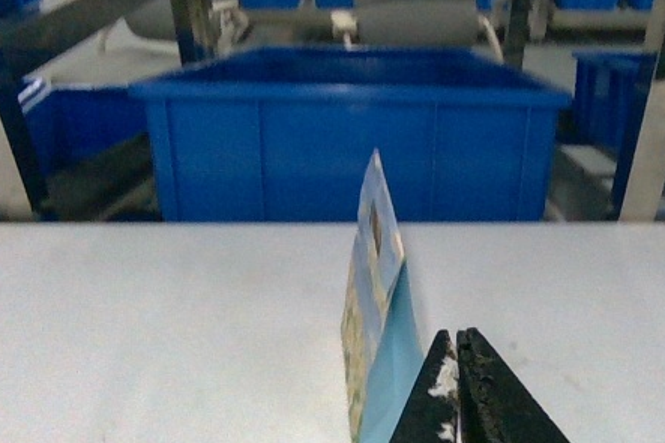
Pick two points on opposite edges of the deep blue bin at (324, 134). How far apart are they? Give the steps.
True span ≈ 43.1 cm
Edge pixels: (150, 134), (553, 134)
Apparent span = 553 − 150 = 403 px
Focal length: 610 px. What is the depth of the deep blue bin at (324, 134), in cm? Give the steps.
Distance from the camera = focal length × true span / apparent span = 610 × 43.1 / 403 = 65.2 cm
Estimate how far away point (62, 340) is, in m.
0.463
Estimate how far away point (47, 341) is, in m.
0.461
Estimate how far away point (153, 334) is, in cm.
47.1
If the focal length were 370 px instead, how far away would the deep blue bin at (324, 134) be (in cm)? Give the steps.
Distance from the camera = focal length × true span / apparent span = 370 × 43.1 / 403 = 39.6 cm
